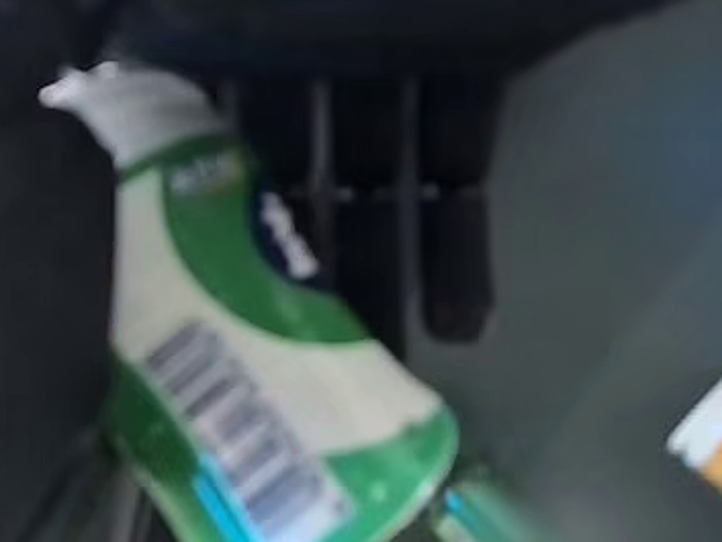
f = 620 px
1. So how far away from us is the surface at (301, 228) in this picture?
roughly 3.8 inches
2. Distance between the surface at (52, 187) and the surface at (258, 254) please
roughly 1.1 inches
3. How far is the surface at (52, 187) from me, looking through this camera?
roughly 2.2 inches
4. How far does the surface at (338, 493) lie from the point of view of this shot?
roughly 2.8 inches
